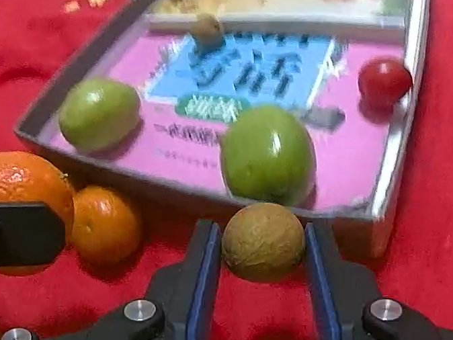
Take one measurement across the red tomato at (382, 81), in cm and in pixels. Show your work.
Real size ≈ 3.0 cm
Endpoints: (363, 101), (401, 62)
Apparent size = √((401 − 363)² + (101 − 62)²) = 54 px
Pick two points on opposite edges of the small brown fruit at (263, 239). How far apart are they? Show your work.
Real size ≈ 2.3 cm
Endpoints: (263, 203), (263, 282)
Apparent size = 282 − 203 = 79 px
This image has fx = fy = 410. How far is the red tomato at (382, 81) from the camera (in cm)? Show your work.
Distance = focal length × real size / apparent size = 410 × 3.0 / 54 = 22.8 cm
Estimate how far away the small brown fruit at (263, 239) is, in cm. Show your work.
Distance = focal length × real size / apparent size = 410 × 2.3 / 79 = 11.9 cm
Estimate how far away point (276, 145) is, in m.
0.172
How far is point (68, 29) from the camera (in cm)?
36.5
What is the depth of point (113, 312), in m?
0.075
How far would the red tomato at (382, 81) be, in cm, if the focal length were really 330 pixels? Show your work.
Distance = focal length × real size / apparent size = 330 × 3.0 / 54 = 18.3 cm
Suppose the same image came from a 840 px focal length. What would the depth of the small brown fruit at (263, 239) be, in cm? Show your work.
Distance = focal length × real size / apparent size = 840 × 2.3 / 79 = 24.5 cm
